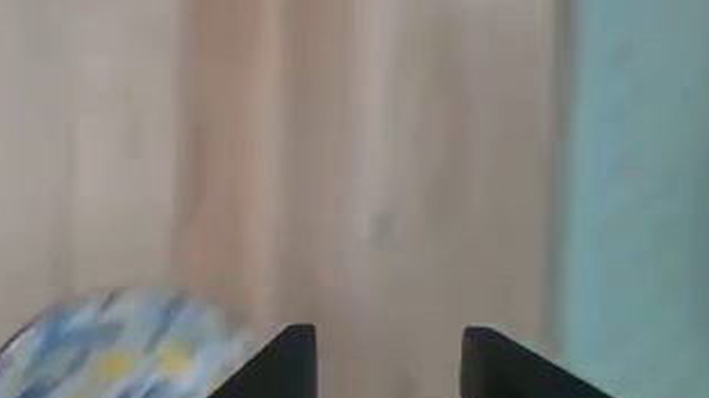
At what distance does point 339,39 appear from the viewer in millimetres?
342

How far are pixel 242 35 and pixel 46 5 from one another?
87 mm

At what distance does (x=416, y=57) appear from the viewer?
34.6cm

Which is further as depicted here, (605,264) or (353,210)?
(353,210)

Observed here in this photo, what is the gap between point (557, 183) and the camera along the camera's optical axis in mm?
348

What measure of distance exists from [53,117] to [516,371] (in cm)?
28.1

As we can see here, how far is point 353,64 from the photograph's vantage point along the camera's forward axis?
341mm

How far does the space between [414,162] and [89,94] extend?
148 mm

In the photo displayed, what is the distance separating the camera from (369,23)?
345 millimetres

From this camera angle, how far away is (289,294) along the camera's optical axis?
1.063ft

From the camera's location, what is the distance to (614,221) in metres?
0.206

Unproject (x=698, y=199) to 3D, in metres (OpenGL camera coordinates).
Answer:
(0.095, 0.000, -0.210)

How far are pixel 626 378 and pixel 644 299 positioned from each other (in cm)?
2.2

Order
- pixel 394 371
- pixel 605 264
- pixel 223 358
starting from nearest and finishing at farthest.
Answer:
pixel 605 264 < pixel 223 358 < pixel 394 371

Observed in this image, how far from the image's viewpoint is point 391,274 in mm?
332

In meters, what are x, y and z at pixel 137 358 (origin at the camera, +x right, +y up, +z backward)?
(-0.089, -0.065, -0.297)

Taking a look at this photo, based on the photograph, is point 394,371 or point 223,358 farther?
point 394,371

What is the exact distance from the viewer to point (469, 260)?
1.107ft

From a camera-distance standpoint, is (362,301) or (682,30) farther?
(362,301)

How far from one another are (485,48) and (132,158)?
0.553 ft

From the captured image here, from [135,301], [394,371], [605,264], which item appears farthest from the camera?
[394,371]

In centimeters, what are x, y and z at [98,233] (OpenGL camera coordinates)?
(-11.1, -1.5, -31.6)

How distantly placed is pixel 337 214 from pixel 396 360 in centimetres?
7.0
